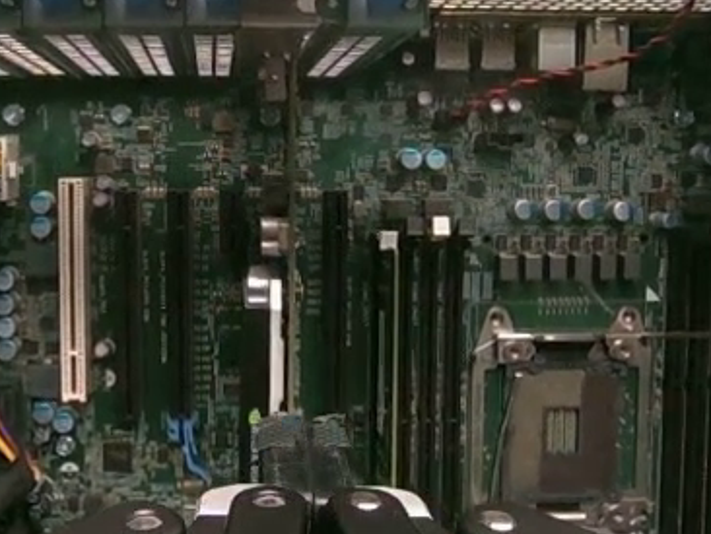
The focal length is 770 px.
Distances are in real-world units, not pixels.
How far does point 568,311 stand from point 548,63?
0.339ft

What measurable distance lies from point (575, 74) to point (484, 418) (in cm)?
14.1

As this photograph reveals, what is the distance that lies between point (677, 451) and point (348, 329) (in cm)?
14.9

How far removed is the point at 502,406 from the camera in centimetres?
32.7

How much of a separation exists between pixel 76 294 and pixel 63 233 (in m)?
0.024

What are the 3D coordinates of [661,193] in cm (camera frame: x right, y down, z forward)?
(12.5, -3.1, 33.1)

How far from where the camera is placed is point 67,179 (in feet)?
0.903

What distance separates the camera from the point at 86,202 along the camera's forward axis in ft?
0.922

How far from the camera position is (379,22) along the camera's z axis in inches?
7.64

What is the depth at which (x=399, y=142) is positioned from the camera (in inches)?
12.17

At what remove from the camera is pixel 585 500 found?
33.7 centimetres

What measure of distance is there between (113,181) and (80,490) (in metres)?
0.125

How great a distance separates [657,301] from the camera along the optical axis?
0.336m

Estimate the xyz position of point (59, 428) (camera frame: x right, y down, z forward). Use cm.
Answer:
(-11.5, 6.3, 28.9)

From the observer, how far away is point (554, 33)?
287 mm

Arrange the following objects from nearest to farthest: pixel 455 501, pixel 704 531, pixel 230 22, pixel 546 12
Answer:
pixel 230 22 < pixel 546 12 < pixel 455 501 < pixel 704 531

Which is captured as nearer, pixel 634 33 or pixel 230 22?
pixel 230 22

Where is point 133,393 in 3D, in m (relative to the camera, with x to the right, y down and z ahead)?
(-0.088, 0.050, 0.298)

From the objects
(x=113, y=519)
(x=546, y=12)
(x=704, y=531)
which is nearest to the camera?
(x=113, y=519)

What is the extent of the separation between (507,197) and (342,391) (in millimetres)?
103

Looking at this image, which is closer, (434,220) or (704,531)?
(434,220)

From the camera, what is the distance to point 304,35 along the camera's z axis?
0.659 ft

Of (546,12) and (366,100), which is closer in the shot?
(546,12)
